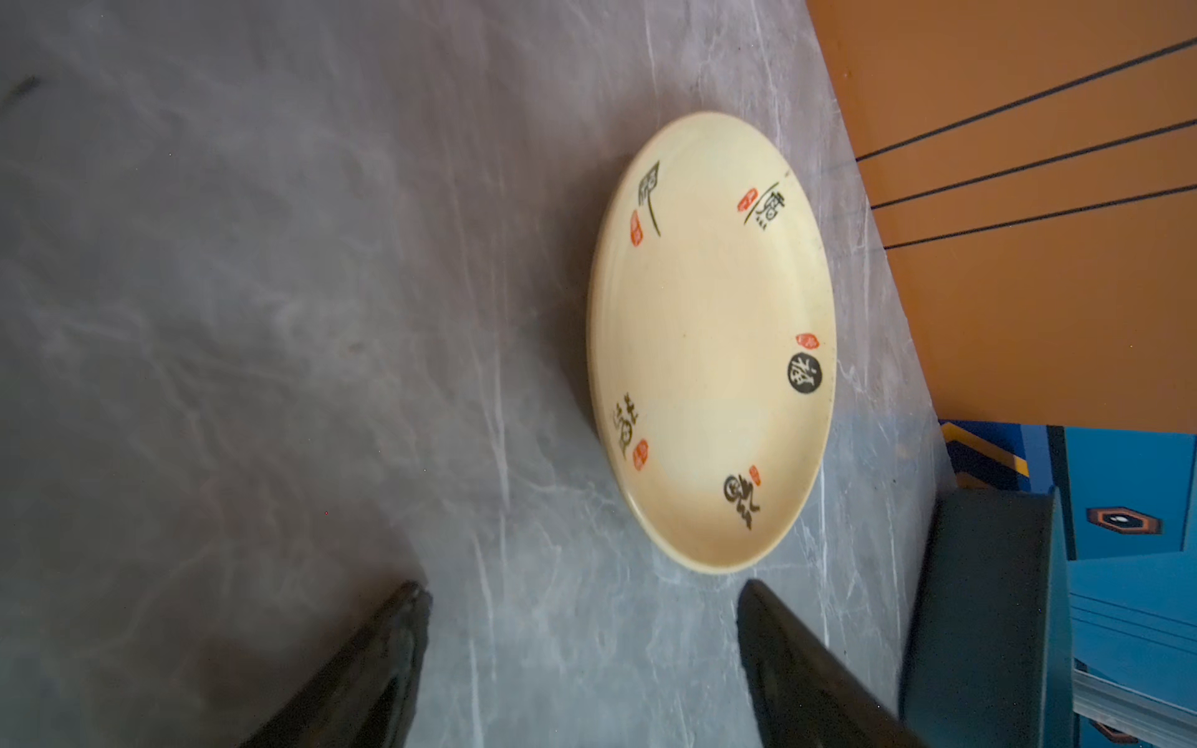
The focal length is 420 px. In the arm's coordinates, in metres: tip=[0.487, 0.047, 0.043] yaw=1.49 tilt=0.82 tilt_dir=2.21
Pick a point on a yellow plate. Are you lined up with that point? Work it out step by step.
Yellow plate: at (709, 336)
Spot straight below the gripper: (516, 568)
Error right in the picture ≈ 0.085 m
Error up in the picture ≈ 0.064 m
Picture right, in the arm's axes = (cos(yaw), sin(yaw)) = (cos(1.49), sin(1.49)) = (0.081, 0.997)
Picture up, in the arm's axes = (-sin(yaw), cos(yaw)) = (-0.997, 0.081)
Move = error right · picture right + error up · picture up = 0.085 · (0.081, 0.997) + 0.064 · (-0.997, 0.081) = (-0.057, 0.090) m
New position = tip + move = (0.487, 0.047) + (-0.057, 0.090) = (0.430, 0.137) m
Distance to move = √((-0.057)² + 0.090²) = 0.107 m
Lined up (within 0.02 m)? 0.107 ≥ 0.02, so no
